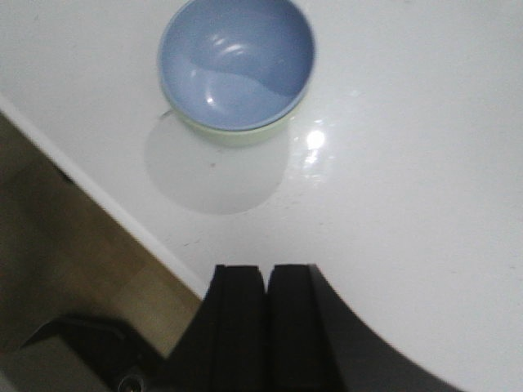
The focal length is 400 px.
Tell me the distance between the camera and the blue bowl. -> 40.0 centimetres
